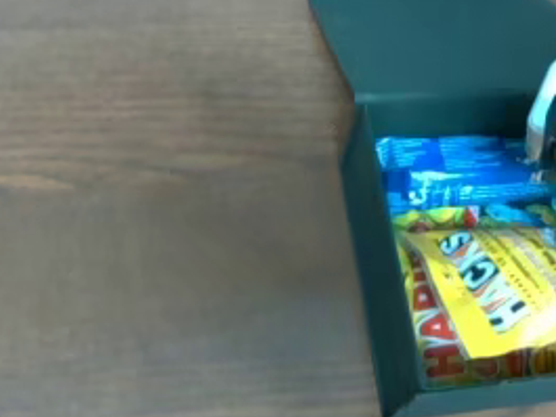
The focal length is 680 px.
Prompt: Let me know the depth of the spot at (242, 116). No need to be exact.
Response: 0.50 m

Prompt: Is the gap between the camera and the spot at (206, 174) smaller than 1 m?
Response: Yes

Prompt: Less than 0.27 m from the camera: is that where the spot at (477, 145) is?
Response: No

